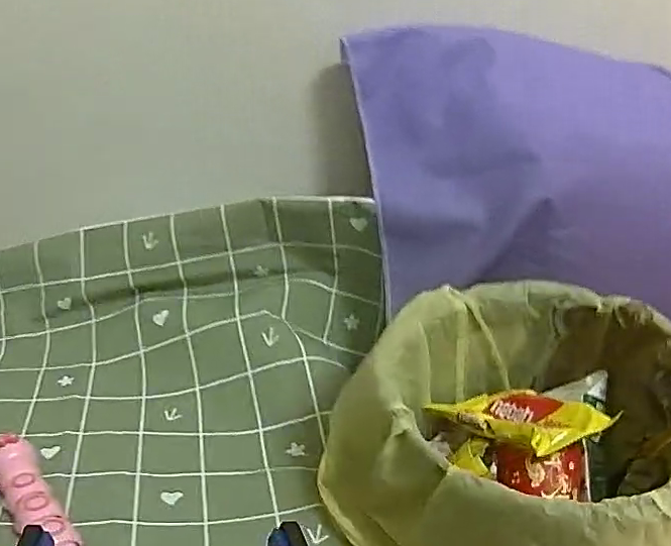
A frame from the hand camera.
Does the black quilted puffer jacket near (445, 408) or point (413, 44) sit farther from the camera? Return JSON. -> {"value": null}
How much distance separates the camera from point (563, 349)? In millimeters, please. Return JSON. -> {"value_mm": 450}
Where in the image do you see a purple pillow, and how far from the camera (in millimeters)? Return JSON. -> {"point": [654, 234], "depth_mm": 519}
Can you tell how far the yellow-green bag near (523, 527) is from the camera? In millimeters, please. Return JSON. -> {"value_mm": 270}
Based on this photo, what's the distance between point (478, 51) and point (525, 42)? In millimeters, please. Return JSON. -> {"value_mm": 58}
